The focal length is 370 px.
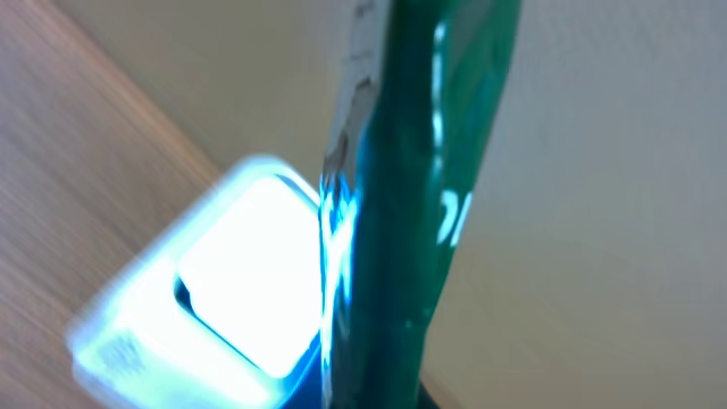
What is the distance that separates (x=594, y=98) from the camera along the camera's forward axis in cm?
19.6

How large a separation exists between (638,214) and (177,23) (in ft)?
1.041

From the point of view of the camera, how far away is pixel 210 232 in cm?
18.1

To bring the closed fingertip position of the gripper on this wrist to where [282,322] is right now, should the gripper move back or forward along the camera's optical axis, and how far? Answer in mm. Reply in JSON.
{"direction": "forward", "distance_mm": 99}

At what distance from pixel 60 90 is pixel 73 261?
0.114 m

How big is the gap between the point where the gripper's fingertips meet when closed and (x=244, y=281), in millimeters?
107

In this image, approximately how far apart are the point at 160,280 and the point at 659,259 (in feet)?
0.958

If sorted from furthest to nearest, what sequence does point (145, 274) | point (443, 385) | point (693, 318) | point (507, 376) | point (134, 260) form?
point (443, 385) > point (507, 376) > point (693, 318) > point (134, 260) > point (145, 274)

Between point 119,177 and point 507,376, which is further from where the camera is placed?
point 507,376

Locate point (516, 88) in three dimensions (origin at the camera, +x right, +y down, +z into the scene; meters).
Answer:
(0.087, -0.065, 0.205)

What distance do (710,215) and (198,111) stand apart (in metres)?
0.338

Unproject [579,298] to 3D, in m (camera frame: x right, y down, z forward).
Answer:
(0.163, 0.070, 0.271)

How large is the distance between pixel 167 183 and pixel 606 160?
0.280 metres

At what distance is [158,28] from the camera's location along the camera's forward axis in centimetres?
24.6

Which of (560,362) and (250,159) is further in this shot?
(560,362)

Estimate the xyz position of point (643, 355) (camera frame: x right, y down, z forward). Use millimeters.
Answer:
(220, 118, 284)

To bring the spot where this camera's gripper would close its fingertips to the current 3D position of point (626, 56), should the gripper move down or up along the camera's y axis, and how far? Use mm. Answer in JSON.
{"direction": "up", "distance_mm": 108}

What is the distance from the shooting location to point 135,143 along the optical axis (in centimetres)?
25.1

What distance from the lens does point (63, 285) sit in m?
0.188

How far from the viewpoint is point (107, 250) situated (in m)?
0.210

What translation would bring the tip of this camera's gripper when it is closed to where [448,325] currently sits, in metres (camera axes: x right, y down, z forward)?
(0.079, 0.074, 0.233)

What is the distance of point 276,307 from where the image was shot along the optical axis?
0.633 feet

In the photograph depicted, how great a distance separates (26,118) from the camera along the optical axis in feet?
0.689

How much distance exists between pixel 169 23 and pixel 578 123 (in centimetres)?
26.2

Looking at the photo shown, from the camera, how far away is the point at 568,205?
234 mm

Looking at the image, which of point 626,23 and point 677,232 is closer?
point 626,23

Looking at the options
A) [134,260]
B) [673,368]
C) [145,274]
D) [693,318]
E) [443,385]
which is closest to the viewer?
[145,274]
